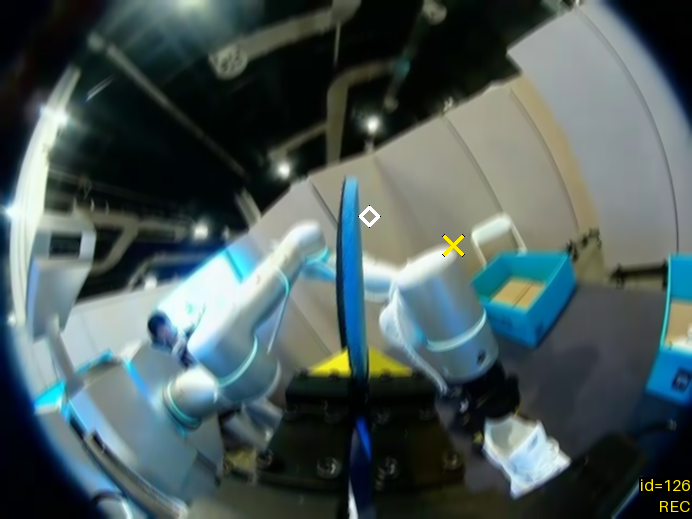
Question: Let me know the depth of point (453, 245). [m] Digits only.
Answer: 2.04

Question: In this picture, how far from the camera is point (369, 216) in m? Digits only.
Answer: 1.83

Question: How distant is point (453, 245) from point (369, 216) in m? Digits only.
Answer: 0.87

